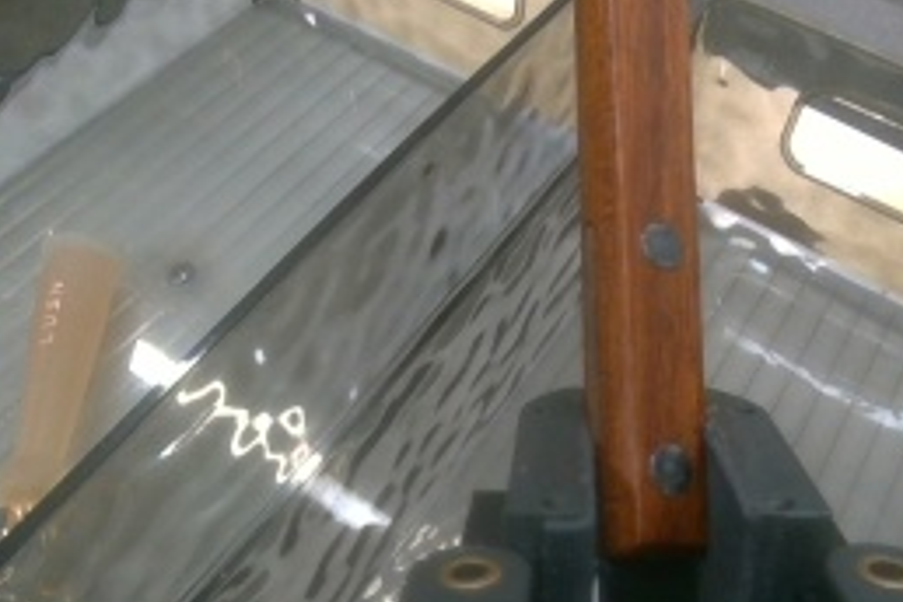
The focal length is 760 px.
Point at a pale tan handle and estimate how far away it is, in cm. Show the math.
Position in the image: (82, 267)
Edge pixels: (10, 507), (92, 247)
Size in pixels = √((92 − 10)² + (507 − 247)²) = 273 px
Real size ≈ 7.6 cm
Distance from the camera = focal length × real size ÷ size in pixels = 760 × 7.6 ÷ 273 = 21.2 cm
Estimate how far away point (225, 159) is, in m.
0.262
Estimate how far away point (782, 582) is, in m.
0.070
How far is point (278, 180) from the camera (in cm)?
26.0
